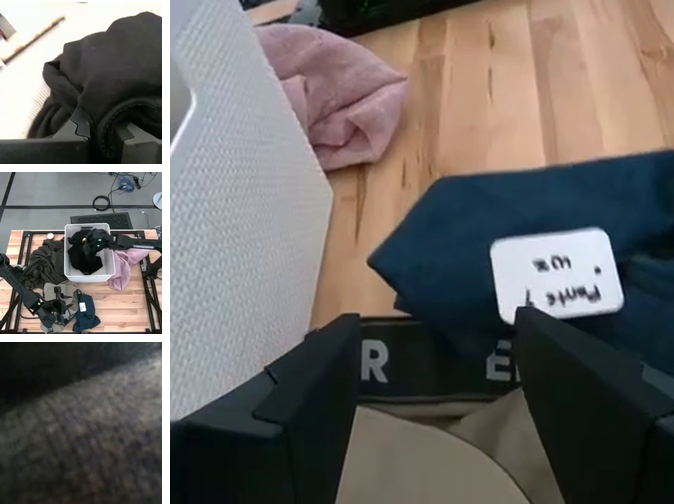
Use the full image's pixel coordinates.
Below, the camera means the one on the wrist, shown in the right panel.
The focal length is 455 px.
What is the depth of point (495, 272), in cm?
19.8
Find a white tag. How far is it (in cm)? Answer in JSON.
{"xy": [559, 274], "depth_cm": 19.2}
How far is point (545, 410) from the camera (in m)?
0.09
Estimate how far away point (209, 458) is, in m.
0.04
